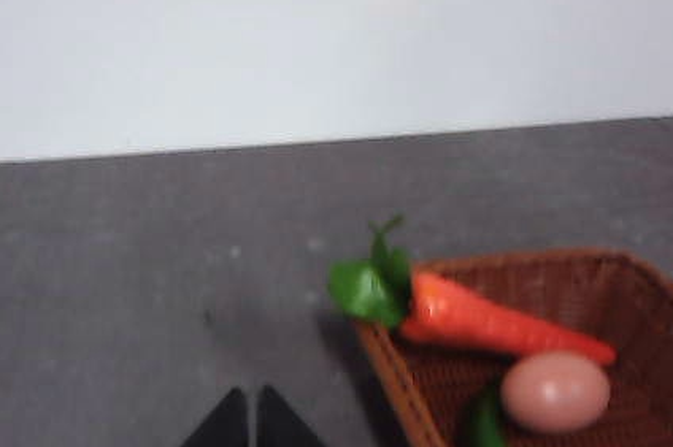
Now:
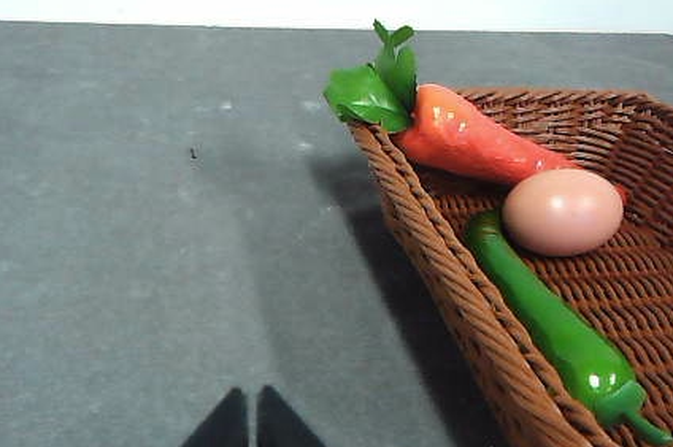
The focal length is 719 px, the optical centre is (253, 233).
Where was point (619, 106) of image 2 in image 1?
[603, 265]
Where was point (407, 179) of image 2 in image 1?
[407, 392]
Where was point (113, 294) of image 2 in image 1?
out of view
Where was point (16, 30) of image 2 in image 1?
[32, 173]
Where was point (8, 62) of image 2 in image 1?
[28, 215]
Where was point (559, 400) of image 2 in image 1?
out of view
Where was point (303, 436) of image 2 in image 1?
on the gripper
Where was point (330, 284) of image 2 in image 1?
out of view
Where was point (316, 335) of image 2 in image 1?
out of view
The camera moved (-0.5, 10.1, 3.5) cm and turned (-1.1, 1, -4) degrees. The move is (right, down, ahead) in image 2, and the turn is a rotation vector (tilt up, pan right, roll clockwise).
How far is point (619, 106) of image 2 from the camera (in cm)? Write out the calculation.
Match in image 1: (603, 265)
Lens distortion: small
With the camera's turn undone = (603, 265) rotated by (1.1, -1, 4) degrees = (585, 275)
Disparity in y = 275 − 106 = 169 px
Pixels from centre = 275 − 233 = 42 px
Depth = (focal length × move down − pixels from centre × move ahead) ÷ disparity = (719 × 10.1 − 42 × 3.5) ÷ 169 = (7261.9 − 147) ÷ 169 = 7114.9 ÷ 169 = 42.1 cm
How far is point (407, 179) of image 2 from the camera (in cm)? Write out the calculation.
Match in image 1: (407, 392)
Lens distortion: small
With the camera's turn undone = (407, 392) rotated by (1.1, -1, 4) degrees = (382, 387)
Disparity in y = 387 − 179 = 208 px
Pixels from centre = 387 − 233 = 154 px
Depth = (focal length × move down − pixels from centre × move ahead) ÷ disparity = (719 × 10.1 − 154 × 3.5) ÷ 208 = (7261.9 − 539) ÷ 208 = 6722.9 ÷ 208 = 32.3 cm
